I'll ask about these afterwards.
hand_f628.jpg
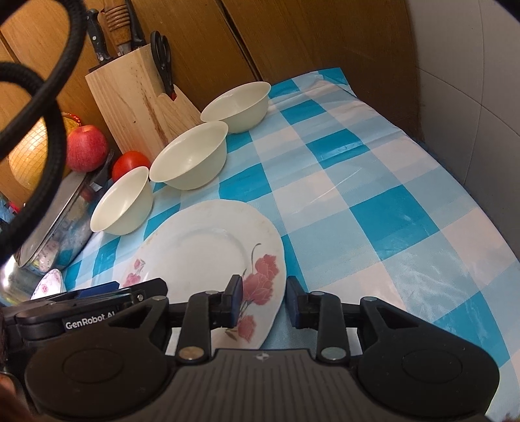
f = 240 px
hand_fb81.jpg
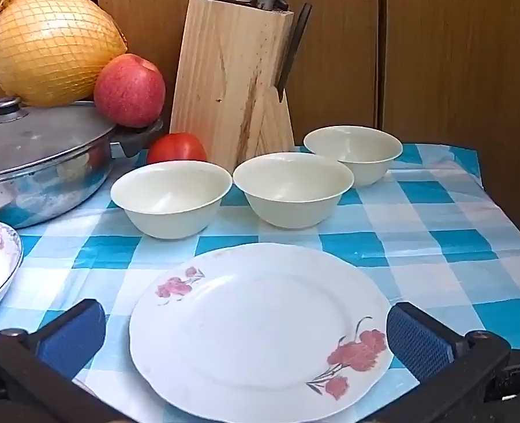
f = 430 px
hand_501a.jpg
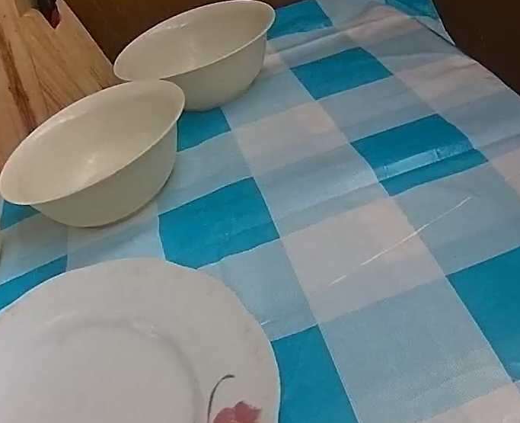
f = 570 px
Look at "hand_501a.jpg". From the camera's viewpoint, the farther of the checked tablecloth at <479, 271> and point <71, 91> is point <71, 91>.
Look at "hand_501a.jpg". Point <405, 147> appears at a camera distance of 292mm.
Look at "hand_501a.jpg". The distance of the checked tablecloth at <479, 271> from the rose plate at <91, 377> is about 165mm.
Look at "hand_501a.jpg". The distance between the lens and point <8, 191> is 297mm.
